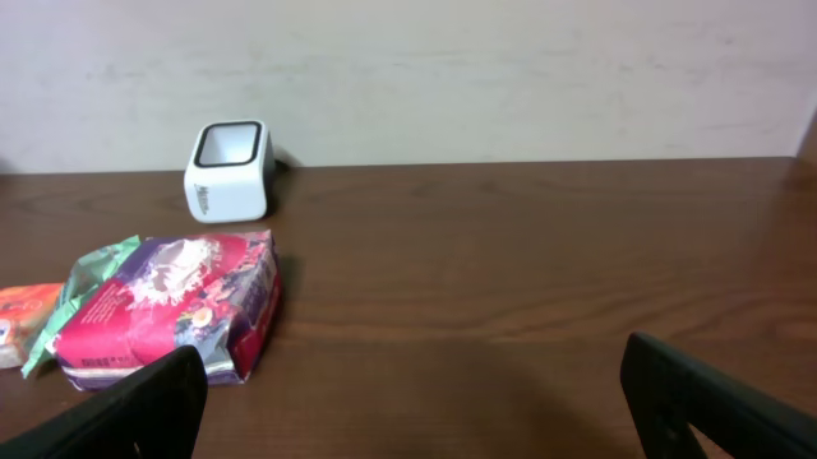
How far from the tips of my gripper is the white barcode scanner @ <231, 165> (centimeters)? Digits only.
43.3

